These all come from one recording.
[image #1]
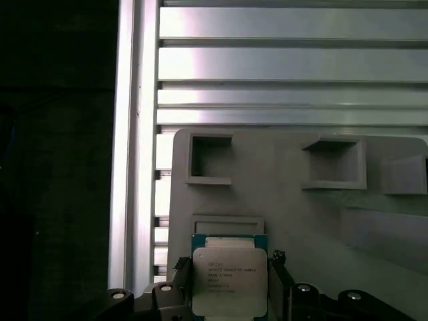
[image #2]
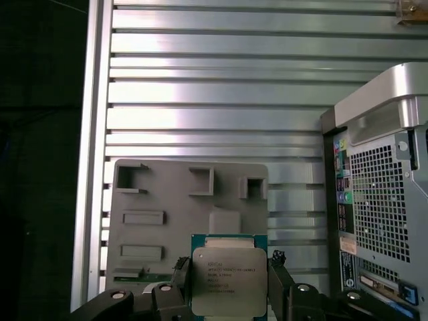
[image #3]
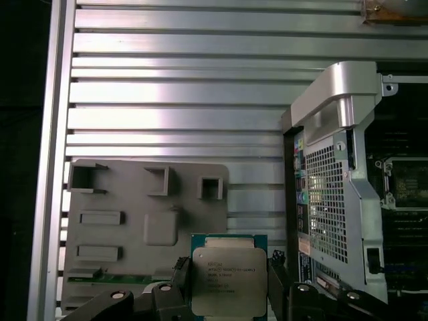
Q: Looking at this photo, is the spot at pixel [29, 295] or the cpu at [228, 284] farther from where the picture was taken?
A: the spot at pixel [29, 295]
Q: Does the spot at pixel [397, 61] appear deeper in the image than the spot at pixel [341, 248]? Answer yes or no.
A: yes
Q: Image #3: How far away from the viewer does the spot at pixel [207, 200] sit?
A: around 37.2cm
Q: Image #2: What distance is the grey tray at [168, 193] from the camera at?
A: around 37.2cm
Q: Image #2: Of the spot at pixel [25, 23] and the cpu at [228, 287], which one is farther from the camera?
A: the spot at pixel [25, 23]
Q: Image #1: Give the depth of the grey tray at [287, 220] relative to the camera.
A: around 21.7cm
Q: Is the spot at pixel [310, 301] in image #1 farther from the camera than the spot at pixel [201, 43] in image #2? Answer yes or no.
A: no
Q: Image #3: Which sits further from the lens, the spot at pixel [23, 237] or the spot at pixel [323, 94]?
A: the spot at pixel [23, 237]
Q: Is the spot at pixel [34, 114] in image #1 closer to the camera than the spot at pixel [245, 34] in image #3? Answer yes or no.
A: no
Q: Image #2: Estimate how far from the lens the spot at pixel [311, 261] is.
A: around 37.3cm
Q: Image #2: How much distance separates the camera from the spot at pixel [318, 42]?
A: around 41.0cm
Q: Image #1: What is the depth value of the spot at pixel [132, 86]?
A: around 23.6cm
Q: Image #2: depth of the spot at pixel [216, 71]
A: around 40.1cm
